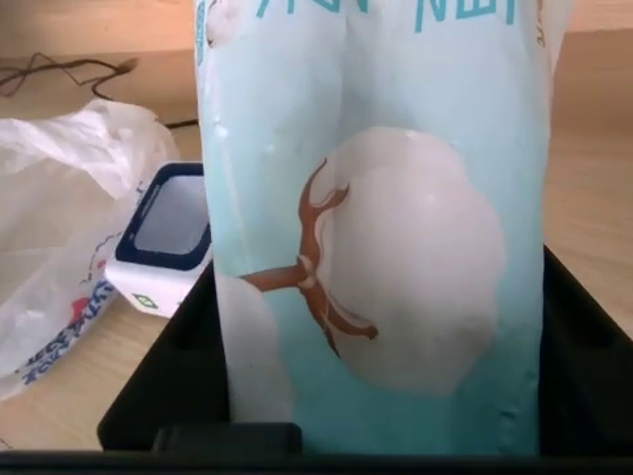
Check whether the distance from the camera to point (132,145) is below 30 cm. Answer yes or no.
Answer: No
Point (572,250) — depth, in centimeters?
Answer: 27.5 cm from the camera.
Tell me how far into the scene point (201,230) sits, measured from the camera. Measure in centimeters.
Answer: Roughly 31.7 cm from the viewpoint.
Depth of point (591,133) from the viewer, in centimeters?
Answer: The camera is 32.3 cm from point (591,133).
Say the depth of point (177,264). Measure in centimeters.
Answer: Roughly 30.6 cm from the viewpoint.
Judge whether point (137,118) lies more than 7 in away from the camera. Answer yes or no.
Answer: Yes
